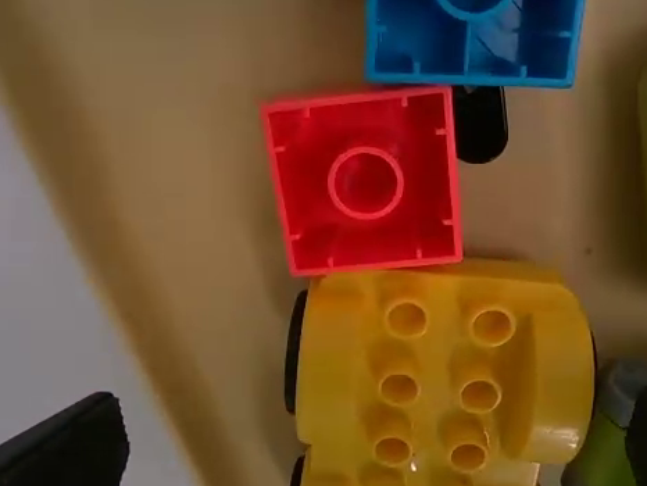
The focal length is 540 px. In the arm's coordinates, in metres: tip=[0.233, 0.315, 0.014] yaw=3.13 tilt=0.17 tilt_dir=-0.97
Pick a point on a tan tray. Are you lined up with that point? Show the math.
Tan tray: pixel (133, 39)
Where the gripper would land: (385, 373)
Offset right in the picture ≈ -0.054 m
Offset up in the picture ≈ 0.064 m
Picture right, in the arm's axes = (cos(yaw), sin(yaw)) = (cos(3.13), sin(3.13)) = (-1.000, 0.012)
Picture up, in the arm's axes = (-sin(yaw), cos(yaw)) = (-0.012, -1.000)
Move = offset right × picture right + offset up × picture up = -0.054 × (-1.000, 0.012) + 0.064 × (-0.012, -1.000) = (0.053, -0.065) m
Goal = tip + move = (0.233, 0.315) + (0.053, -0.065) = (0.286, 0.250) m
Length of the move = √(0.053² + (-0.065)²) = 0.084 m
Lined up (within 0.02 m)? 0.084 ≥ 0.02, so no
